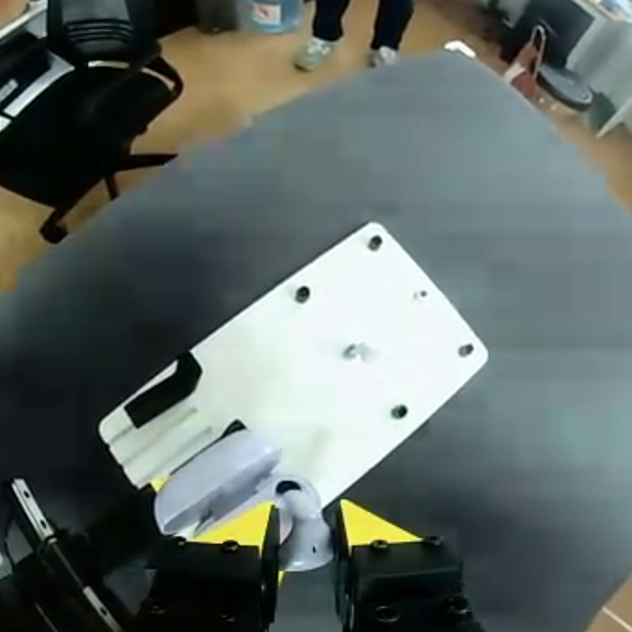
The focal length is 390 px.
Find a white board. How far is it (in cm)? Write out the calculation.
Pixel: (286, 371)
Endpoints: (236, 315), (356, 478)
Size in the image = sqrt((356 - 236)^2 + (478 - 315)^2) = 202 px
True size ≈ 15.9 cm
Depth = focal length * true size / size in the image = 390 * 15.9 / 202 = 30.7 cm
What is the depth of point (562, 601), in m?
0.291
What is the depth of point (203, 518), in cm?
11.6
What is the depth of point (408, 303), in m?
0.323
